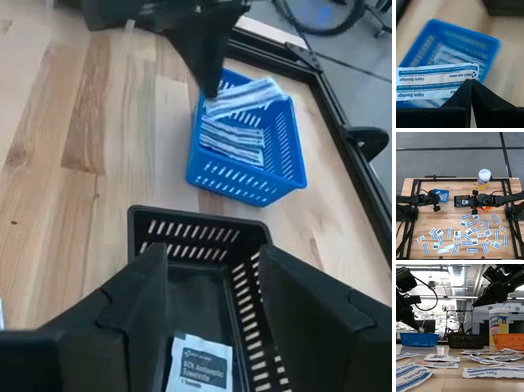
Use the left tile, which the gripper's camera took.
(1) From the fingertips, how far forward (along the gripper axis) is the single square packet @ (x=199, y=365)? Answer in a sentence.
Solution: The remaining forward travel before the fingers are even with the single square packet @ (x=199, y=365) is 8.9 cm.
